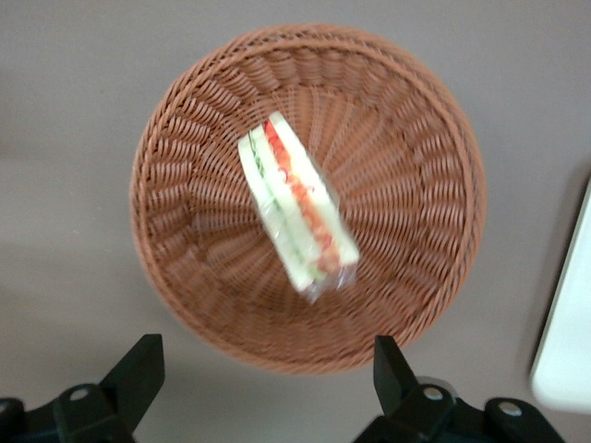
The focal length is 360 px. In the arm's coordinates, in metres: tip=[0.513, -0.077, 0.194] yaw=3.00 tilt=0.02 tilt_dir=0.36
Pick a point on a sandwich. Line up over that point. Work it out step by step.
Sandwich: at (295, 217)
Where the gripper would land: (288, 244)
Error right in the picture ≈ 0.010 m
Error up in the picture ≈ 0.044 m
Picture right, in the arm's axes = (cos(yaw), sin(yaw)) = (cos(3.00), sin(3.00)) = (-0.990, 0.141)
Picture up, in the arm's axes = (-sin(yaw), cos(yaw)) = (-0.141, -0.990)
Move = error right × picture right + error up × picture up = 0.010 × (-0.990, 0.141) + 0.044 × (-0.141, -0.990) = (-0.016, -0.042) m
Target = tip + move = (0.513, -0.077) + (-0.016, -0.042) = (0.497, -0.119) m
Distance to move = √((-0.016)² + (-0.042)²) = 0.045 m
Lined up before moving (within 0.02 m)? 0.045 ≥ 0.02, so no
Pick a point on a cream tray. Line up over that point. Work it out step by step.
Cream tray: at (568, 350)
Where the gripper would land: (288, 244)
Error right in the picture ≈ 0.293 m
Error up in the picture ≈ -0.116 m
Picture right, in the arm's axes = (cos(yaw), sin(yaw)) = (cos(3.00), sin(3.00)) = (-0.990, 0.141)
Picture up, in the arm's axes = (-sin(yaw), cos(yaw)) = (-0.141, -0.990)
Move = error right × picture right + error up × picture up = 0.293 × (-0.990, 0.141) + (-0.116) × (-0.141, -0.990) = (-0.274, 0.156) m
Target = tip + move = (0.513, -0.077) + (-0.274, 0.156) = (0.239, 0.079) m
Distance to move = √((-0.274)² + 0.156²) = 0.315 m
Lined up before moving (within 0.02 m)? 0.315 ≥ 0.02, so no
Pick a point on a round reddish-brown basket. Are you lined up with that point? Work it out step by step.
Round reddish-brown basket: at (184, 278)
Where the gripper would land: (288, 244)
Error right in the picture ≈ -0.095 m
Error up in the picture ≈ -0.024 m
Picture right, in the arm's axes = (cos(yaw), sin(yaw)) = (cos(3.00), sin(3.00)) = (-0.990, 0.141)
Picture up, in the arm's axes = (-sin(yaw), cos(yaw)) = (-0.141, -0.990)
Move = error right × picture right + error up × picture up = -0.095 × (-0.990, 0.141) + (-0.024) × (-0.141, -0.990) = (0.097, 0.010) m
Target = tip + move = (0.513, -0.077) + (0.097, 0.010) = (0.610, -0.067) m
Distance to move = √(0.097² + 0.010²) = 0.098 m
Lined up (within 0.02 m)? 0.098 ≥ 0.02, so no
